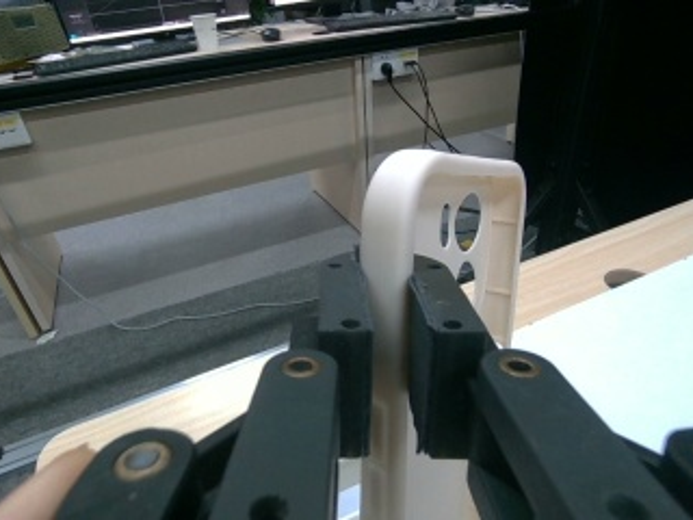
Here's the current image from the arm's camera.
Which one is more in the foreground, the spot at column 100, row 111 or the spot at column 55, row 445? The spot at column 55, row 445.
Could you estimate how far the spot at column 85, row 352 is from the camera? About 1.42 m.
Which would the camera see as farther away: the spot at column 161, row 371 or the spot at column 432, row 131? The spot at column 432, row 131.
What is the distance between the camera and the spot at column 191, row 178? About 1.51 m.
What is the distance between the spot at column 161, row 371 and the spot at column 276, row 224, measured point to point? About 0.88 m.
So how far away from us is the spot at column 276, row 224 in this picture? About 2.03 m.
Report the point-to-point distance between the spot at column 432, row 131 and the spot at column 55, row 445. About 1.61 m.
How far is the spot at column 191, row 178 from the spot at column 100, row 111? About 0.32 m.
